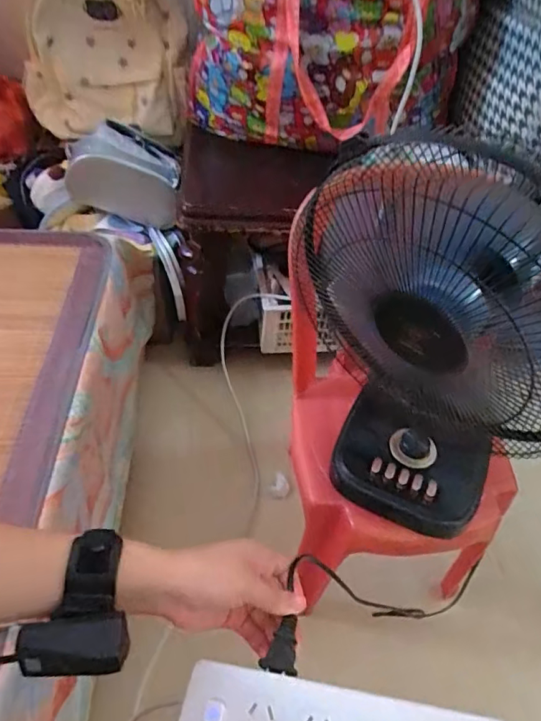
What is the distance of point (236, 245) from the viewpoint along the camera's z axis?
1097 millimetres

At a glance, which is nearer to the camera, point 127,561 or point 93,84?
point 127,561

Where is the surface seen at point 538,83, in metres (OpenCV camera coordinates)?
(0.441, -0.455, 0.771)

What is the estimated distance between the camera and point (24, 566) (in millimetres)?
371

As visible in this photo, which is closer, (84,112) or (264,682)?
(264,682)

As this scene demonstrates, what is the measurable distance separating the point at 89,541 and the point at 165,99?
0.97 m

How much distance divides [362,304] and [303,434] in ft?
0.78

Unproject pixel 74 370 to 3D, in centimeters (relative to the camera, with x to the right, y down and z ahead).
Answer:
(-27.8, 1.3, 70.7)

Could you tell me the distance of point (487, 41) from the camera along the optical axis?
90.2 centimetres

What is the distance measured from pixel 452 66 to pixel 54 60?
738 mm

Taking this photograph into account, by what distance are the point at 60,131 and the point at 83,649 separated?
3.228ft

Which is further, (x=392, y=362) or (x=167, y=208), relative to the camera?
(x=167, y=208)

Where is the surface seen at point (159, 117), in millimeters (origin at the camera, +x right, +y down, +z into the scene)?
(-242, -532, 1057)

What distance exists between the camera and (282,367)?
111.4cm

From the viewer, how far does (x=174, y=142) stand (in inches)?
42.79

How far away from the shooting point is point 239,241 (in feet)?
3.60

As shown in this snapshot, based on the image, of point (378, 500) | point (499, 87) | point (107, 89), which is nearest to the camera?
point (378, 500)

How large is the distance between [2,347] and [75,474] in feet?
0.77

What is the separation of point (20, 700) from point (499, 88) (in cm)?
112.2

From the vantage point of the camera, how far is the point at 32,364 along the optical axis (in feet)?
2.36

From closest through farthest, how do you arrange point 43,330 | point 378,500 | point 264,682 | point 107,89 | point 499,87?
point 264,682 < point 378,500 < point 43,330 < point 499,87 < point 107,89

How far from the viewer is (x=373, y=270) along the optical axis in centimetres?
56.7

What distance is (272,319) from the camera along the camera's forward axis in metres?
1.03
